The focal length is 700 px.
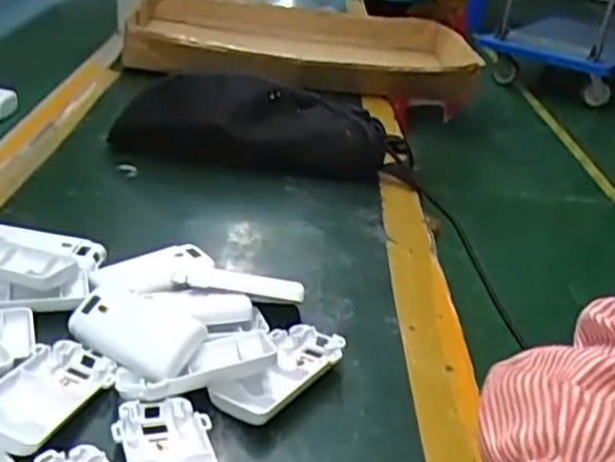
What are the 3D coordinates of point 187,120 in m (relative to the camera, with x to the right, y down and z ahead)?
(-0.123, -0.113, 0.706)

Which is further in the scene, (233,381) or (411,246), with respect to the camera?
(411,246)

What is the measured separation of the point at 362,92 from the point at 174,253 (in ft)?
1.963

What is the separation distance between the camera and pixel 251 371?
0.408 meters

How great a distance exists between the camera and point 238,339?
442 millimetres

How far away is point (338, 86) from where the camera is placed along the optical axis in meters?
1.025

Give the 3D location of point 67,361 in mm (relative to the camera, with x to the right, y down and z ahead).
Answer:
(-147, 80, 421)

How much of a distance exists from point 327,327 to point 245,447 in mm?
128

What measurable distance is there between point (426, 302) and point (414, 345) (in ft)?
0.178

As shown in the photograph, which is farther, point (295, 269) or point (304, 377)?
point (295, 269)

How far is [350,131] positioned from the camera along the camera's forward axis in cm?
74.0

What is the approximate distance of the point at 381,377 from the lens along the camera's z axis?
46.3cm

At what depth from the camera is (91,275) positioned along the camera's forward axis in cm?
50.1

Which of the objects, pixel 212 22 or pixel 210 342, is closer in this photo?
pixel 210 342

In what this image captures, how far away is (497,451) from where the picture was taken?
0.279 m

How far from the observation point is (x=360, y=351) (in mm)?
478

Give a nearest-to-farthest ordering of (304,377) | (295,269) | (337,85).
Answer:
(304,377), (295,269), (337,85)

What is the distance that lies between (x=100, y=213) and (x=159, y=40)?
0.486m

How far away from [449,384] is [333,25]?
42.15 inches

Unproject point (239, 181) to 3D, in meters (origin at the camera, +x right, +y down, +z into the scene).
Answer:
(-0.071, -0.052, 0.725)

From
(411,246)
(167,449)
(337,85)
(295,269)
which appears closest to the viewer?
(167,449)

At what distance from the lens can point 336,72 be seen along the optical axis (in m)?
1.011

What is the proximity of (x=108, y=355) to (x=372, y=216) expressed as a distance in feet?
1.048
